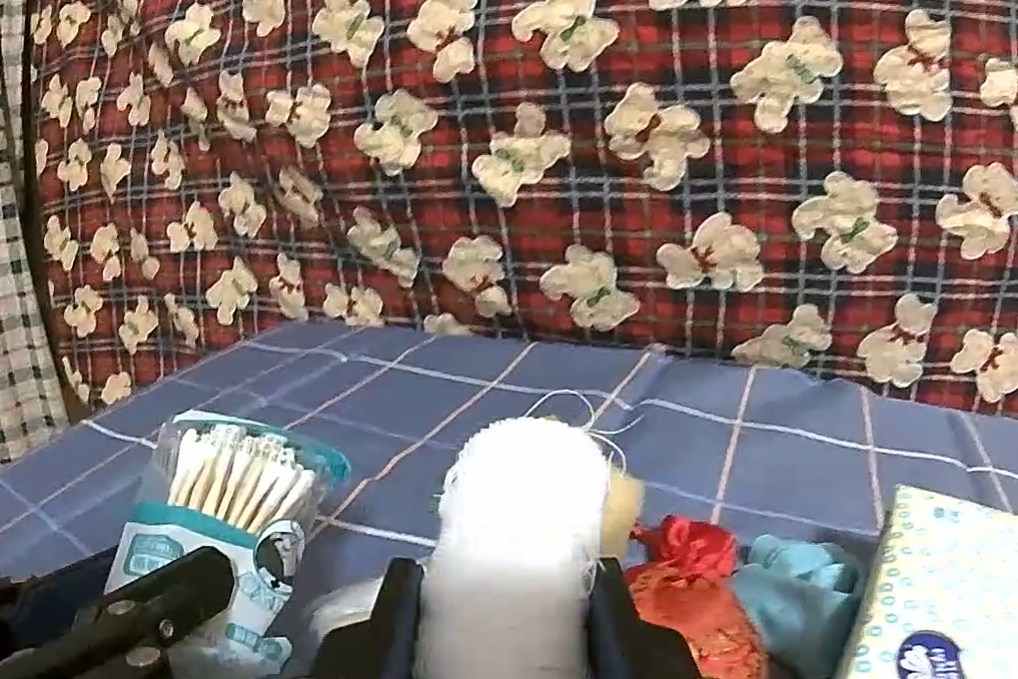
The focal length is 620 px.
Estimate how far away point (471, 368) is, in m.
0.467
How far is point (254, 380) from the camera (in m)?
0.461
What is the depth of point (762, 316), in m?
0.421
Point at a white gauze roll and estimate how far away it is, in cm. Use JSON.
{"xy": [499, 661], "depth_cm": 9.8}
